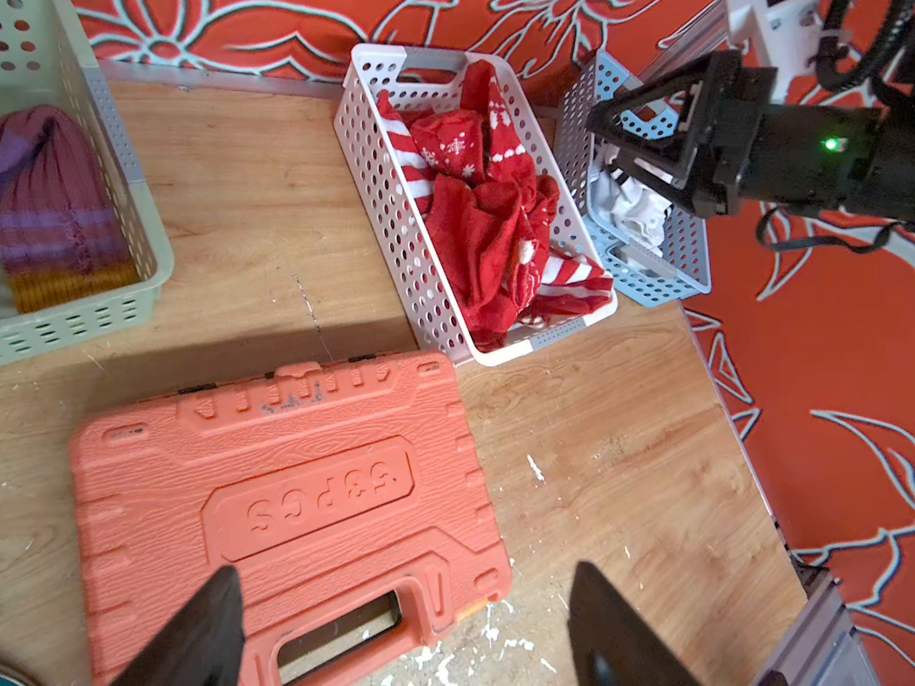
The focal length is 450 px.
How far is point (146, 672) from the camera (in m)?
0.067
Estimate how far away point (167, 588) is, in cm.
24.5
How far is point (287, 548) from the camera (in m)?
0.278
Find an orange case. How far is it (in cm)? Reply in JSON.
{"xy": [308, 476], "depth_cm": 29.7}
